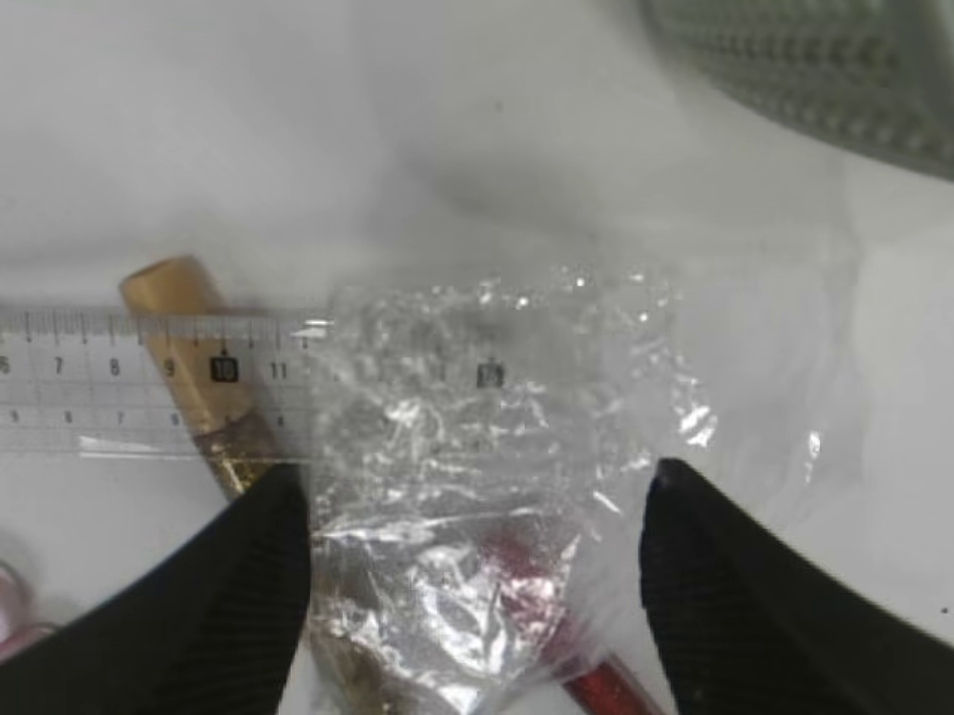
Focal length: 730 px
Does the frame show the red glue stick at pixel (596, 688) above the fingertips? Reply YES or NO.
NO
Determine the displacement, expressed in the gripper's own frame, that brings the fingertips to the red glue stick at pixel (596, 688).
3.1 cm to the right; 8.3 cm down; 2.9 cm forward
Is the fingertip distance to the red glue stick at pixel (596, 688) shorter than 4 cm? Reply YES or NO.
NO
